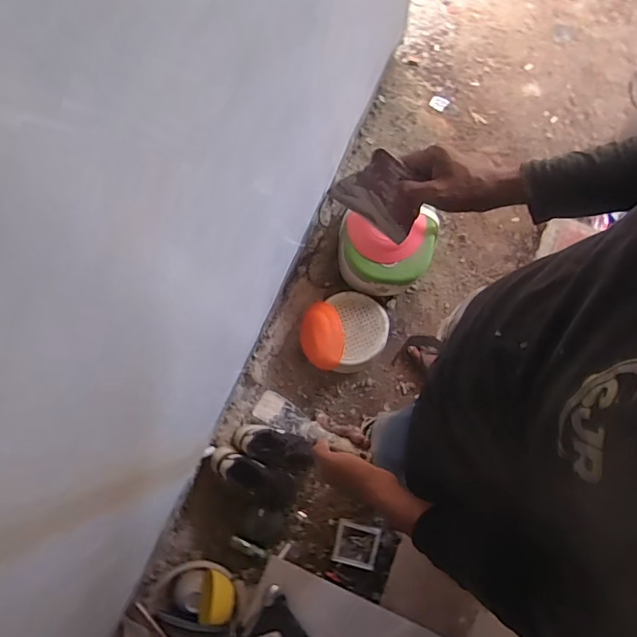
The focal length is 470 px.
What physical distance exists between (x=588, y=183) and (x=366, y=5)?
0.61 meters

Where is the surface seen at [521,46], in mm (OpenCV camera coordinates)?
(669, -895, 1559)

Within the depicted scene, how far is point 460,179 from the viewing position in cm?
52.9

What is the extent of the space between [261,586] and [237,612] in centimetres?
9.1

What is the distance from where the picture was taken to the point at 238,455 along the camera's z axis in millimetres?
1327

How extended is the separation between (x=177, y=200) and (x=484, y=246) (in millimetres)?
1177

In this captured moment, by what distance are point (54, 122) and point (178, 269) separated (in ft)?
1.04

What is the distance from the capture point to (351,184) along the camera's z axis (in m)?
0.58

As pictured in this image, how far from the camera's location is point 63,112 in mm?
376

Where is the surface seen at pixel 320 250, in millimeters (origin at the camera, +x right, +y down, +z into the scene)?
(5, -219, 1522)

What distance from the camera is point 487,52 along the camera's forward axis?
1.56 meters

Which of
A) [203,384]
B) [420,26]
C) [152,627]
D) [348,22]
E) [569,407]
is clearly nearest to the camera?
[569,407]

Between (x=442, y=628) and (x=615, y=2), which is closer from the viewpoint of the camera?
(x=442, y=628)

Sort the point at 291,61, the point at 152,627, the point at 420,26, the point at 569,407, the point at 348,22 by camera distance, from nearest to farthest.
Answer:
1. the point at 569,407
2. the point at 291,61
3. the point at 348,22
4. the point at 152,627
5. the point at 420,26

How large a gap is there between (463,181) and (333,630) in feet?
4.32

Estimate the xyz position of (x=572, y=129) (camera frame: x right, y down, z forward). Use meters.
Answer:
(0.810, -0.601, 1.509)

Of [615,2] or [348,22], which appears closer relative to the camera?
[348,22]

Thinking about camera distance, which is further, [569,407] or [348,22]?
[348,22]

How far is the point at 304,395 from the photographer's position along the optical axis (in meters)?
1.50

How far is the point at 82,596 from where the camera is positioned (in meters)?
0.86

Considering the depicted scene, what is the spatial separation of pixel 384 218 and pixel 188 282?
312 mm

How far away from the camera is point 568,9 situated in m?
1.56

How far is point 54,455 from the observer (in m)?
0.56
